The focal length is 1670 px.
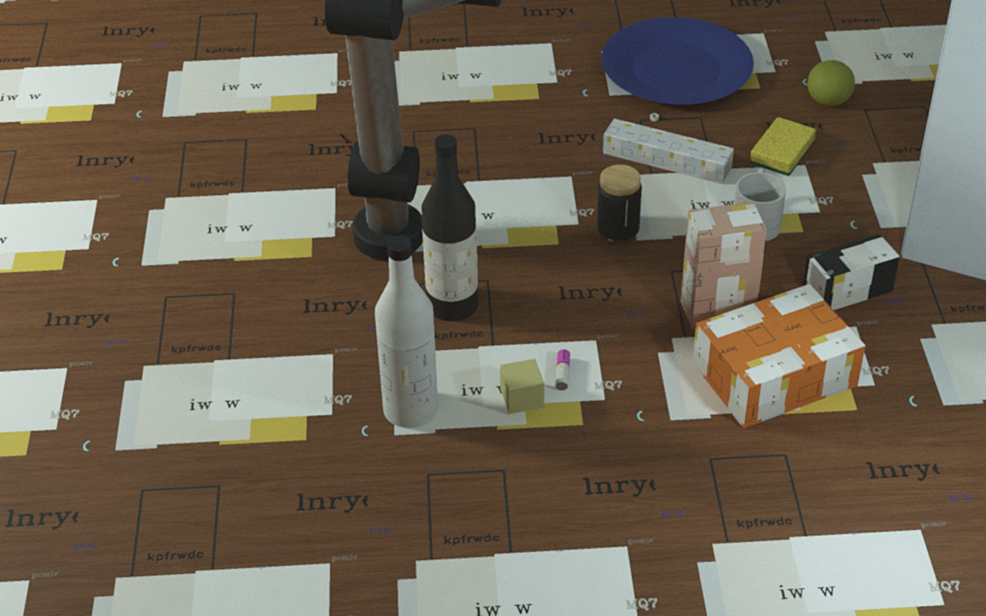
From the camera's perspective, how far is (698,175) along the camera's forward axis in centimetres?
267.4

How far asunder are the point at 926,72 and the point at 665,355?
0.846 m

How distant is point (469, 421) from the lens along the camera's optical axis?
7.534 ft

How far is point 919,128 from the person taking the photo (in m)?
2.764

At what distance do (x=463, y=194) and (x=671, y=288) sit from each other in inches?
14.75

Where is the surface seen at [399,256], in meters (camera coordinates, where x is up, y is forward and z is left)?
(0.065, 2.106, 0.118)

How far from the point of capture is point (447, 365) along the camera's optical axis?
2.377m

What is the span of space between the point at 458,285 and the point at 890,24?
1.074 m

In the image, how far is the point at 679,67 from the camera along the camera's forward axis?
9.497 feet

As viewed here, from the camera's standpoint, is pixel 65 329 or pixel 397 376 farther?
pixel 65 329

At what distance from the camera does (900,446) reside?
225.0cm

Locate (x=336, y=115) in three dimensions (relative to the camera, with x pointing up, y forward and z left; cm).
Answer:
(32.5, 281.6, 26.4)

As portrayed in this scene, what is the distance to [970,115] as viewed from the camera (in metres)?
2.322

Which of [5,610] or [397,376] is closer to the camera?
[5,610]

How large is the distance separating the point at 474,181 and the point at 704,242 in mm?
505

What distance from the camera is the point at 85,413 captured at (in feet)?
7.605

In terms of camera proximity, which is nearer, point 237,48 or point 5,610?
point 5,610
